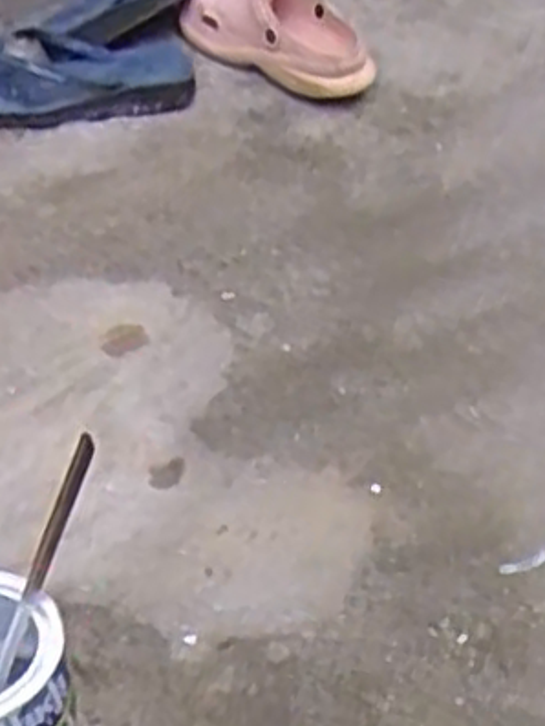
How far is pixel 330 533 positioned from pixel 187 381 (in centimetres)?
19.6

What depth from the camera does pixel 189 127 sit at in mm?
1203

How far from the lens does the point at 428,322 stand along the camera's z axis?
0.97 metres

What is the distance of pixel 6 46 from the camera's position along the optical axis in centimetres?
126.3

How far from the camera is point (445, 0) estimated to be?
140.2 centimetres

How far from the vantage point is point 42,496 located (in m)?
0.86

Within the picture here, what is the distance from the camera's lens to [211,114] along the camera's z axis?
1.22m

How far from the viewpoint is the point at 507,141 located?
1.16 metres

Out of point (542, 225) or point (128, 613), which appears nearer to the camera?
point (128, 613)

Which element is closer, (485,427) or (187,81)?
(485,427)

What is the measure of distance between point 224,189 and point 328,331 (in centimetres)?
23.8

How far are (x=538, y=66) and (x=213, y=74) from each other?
362 millimetres

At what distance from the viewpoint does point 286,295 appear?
1.03 m

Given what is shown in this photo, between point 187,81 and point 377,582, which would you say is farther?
point 187,81

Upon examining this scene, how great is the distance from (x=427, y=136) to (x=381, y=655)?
2.054ft

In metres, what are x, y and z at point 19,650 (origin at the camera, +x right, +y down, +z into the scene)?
(-0.155, 0.177, 0.699)

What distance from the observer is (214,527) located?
2.728 ft

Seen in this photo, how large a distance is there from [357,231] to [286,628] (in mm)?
428

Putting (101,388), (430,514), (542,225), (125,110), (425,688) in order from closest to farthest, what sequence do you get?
(425,688)
(430,514)
(101,388)
(542,225)
(125,110)

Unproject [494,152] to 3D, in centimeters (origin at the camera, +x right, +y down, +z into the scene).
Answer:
(22.8, -21.5, 115.7)

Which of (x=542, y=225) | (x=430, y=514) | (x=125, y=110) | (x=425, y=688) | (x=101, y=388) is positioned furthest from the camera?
(x=125, y=110)

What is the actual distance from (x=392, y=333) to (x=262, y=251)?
164mm

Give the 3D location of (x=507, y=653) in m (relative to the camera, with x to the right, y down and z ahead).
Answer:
(0.161, 0.199, 0.746)
